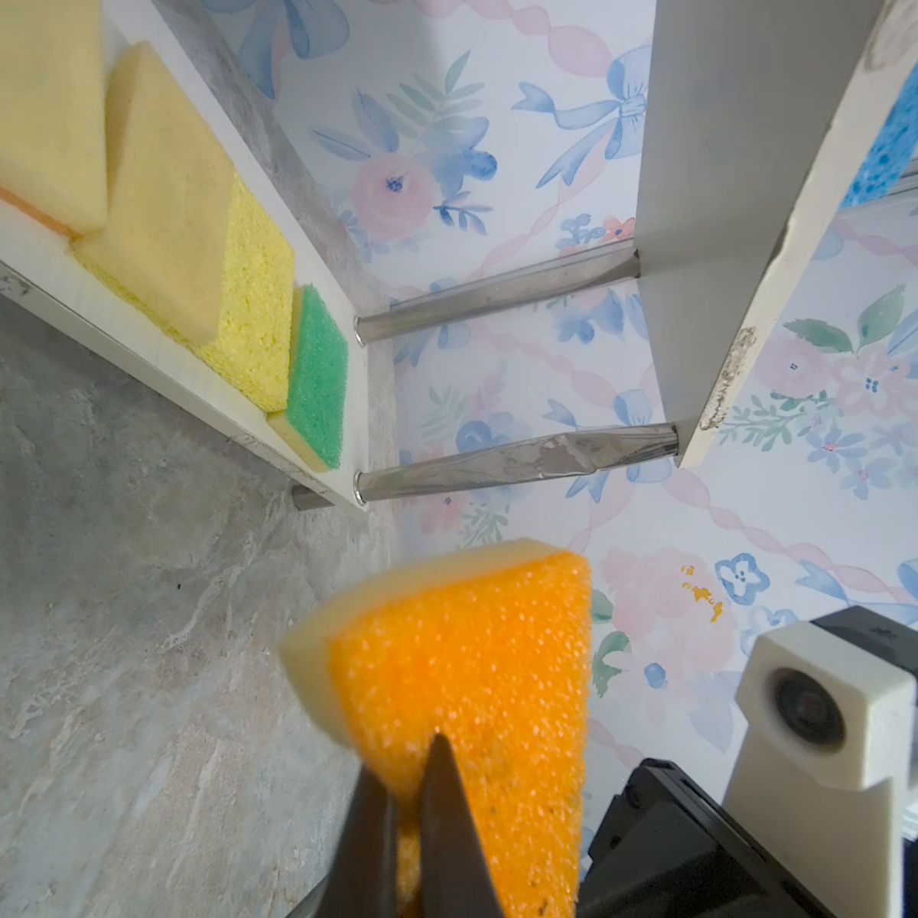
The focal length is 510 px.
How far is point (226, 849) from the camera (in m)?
0.341
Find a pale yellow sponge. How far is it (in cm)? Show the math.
Position in the image: (158, 246)
Edge pixels: (143, 311), (169, 72)
Span in the image = √((169 - 143)² + (311 - 72)²) = 240 px
Actual span ≈ 12.0 cm
Depth = focal length · actual span / span in the image = 510 · 12.0 / 240 = 25.5 cm
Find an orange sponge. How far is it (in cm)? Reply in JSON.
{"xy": [454, 645], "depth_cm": 9.1}
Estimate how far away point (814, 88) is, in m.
0.152
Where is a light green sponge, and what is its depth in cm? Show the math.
Position in the image: (311, 422)
Edge pixels: (303, 459), (315, 290)
Span in the image = √((315 - 303)² + (459 - 290)²) = 169 px
Actual span ≈ 12.4 cm
Depth = focal length · actual span / span in the image = 510 · 12.4 / 169 = 37.4 cm
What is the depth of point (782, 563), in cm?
68.2
